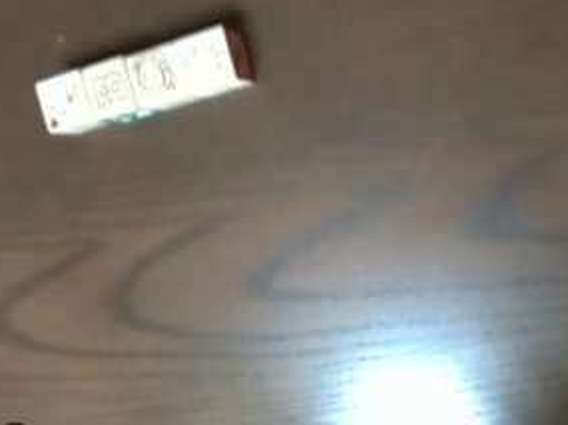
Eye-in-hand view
- one of the blocks grip opening (millimeters): 33
- the blocks end-to-end length (millimeters): 125
